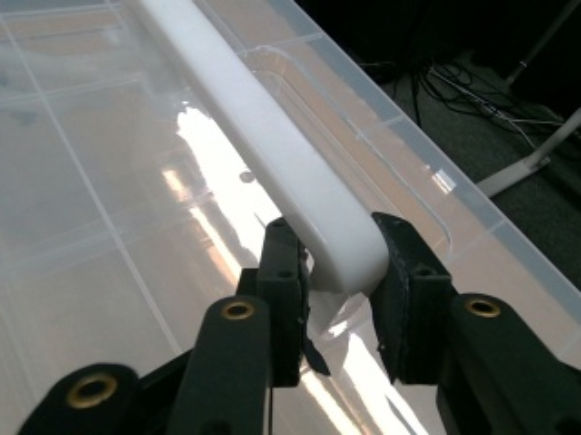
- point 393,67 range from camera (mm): 1507
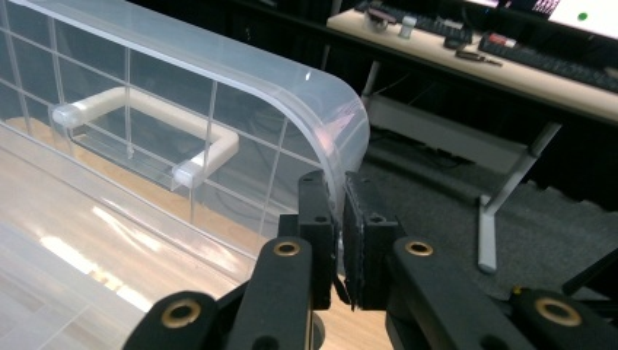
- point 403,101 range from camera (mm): 1683
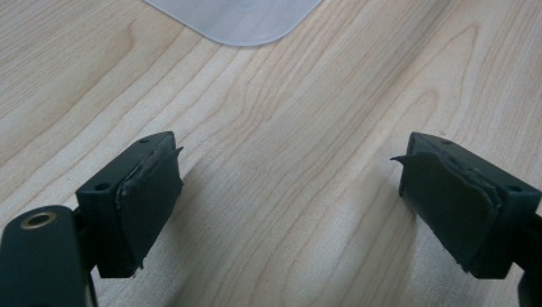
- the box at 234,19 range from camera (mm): 135
